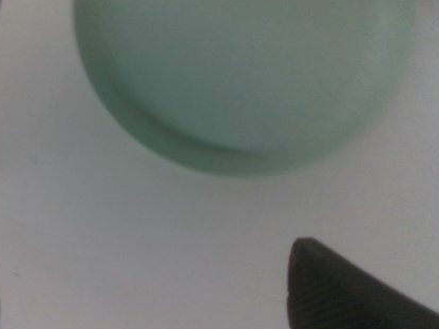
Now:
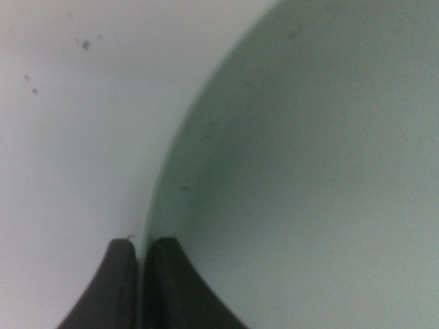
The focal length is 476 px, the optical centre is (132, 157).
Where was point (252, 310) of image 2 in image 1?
[172, 89]
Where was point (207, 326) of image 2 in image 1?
on the gripper
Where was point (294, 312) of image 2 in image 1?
[193, 92]
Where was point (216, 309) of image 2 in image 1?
on the gripper
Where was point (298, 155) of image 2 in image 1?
[194, 14]
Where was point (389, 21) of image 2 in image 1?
out of view
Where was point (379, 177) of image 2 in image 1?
[233, 26]
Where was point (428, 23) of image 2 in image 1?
out of view
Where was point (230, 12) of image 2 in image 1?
out of view
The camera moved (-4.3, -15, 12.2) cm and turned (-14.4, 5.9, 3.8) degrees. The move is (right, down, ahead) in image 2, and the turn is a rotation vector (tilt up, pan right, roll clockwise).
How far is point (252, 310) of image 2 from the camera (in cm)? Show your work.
In image 1: (172, 89)
Lens distortion: small
Corrected for the turn = (172, 89) rotated by (14.4, -5.9, -3.8) degrees = (115, -41)
Shift in y = -41 - 310 = -351 px
Pixels from centre = -41 - 157 = -198 px
Depth = (focal length * move down - pixels from centre * move ahead) / shift = (476 * (-15) - (-198) * 12.2) / (-351) = (-7140 - (-2415.6)) / (-351) = -4724.4 / (-351) = 13.5 cm
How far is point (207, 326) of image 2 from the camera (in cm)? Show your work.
In image 1: it moves with the camera, so can't triangulate
Estimated depth: about 7.8 cm
